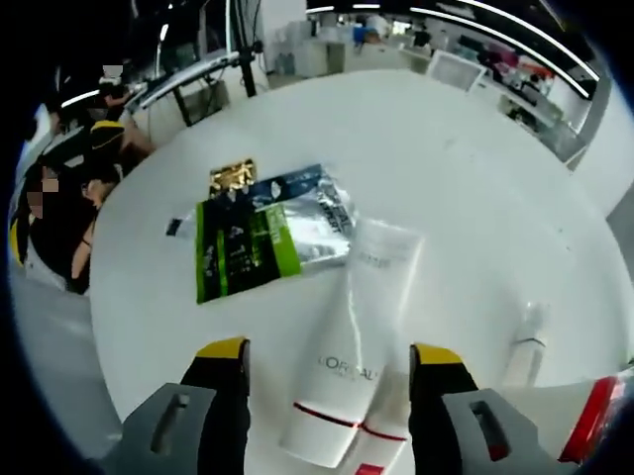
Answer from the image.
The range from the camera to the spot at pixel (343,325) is 0.133 metres.
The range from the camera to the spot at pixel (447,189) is 0.211 metres.
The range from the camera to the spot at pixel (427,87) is 0.467 metres.
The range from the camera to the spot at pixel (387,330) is 0.137 metres.
